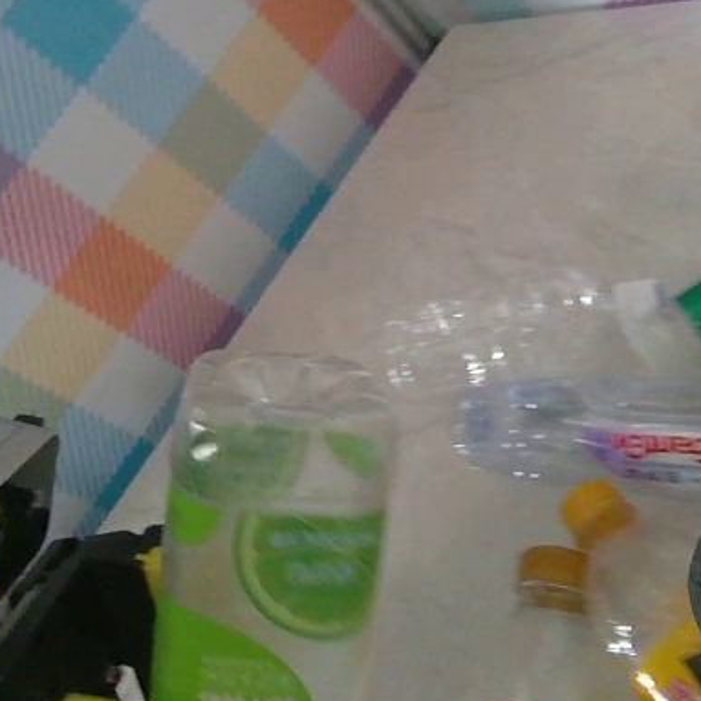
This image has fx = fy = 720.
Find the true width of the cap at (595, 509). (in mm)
Just about 28 mm.
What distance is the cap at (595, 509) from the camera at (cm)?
Close to 32.5 cm.
